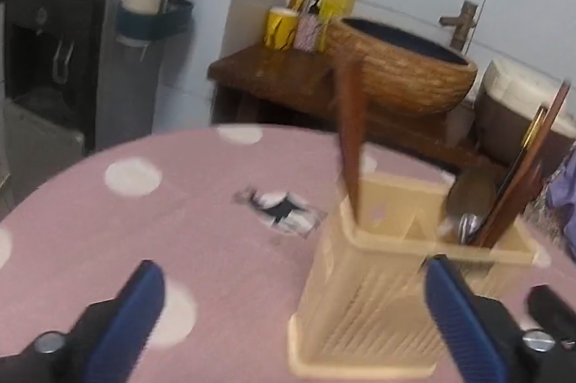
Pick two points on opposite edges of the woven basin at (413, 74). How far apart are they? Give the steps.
Actual size ≈ 33.7 cm
Edge pixels: (325, 41), (464, 96)
Size in pixels = sqrt((464 - 325)^2 + (96 - 41)^2) = 149 px
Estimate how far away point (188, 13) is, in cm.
80.0
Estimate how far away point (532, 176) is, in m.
0.25
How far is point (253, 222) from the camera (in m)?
0.43
